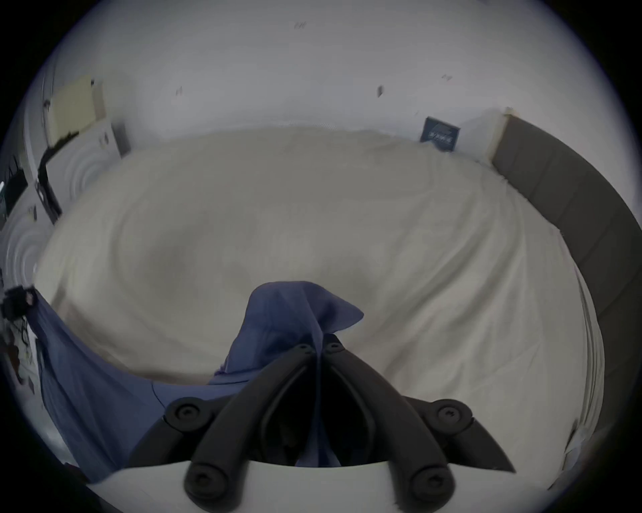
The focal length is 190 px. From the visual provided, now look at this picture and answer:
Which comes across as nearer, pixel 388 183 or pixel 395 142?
pixel 388 183

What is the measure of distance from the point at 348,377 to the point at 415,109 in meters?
0.953

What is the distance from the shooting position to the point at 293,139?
483mm

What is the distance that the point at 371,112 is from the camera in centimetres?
64.6

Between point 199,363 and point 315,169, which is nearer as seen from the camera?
point 199,363

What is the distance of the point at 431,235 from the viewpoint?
0.768ft

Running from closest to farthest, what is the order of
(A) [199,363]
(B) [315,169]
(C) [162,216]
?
(A) [199,363] < (C) [162,216] < (B) [315,169]

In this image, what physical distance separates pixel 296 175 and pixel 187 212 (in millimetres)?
199

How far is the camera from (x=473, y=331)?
0.494 feet

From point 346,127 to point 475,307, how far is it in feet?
2.760

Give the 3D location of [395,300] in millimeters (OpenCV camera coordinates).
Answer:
(73, 43, 174)

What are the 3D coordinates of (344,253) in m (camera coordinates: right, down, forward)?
(0.025, -0.003, 0.209)

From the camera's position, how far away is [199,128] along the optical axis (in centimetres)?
72.9

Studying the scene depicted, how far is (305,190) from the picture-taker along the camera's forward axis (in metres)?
0.288

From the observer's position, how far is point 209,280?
0.181 meters

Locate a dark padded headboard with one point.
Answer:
[563,194]

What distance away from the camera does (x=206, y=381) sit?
0.391 feet

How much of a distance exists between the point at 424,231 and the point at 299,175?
228 millimetres
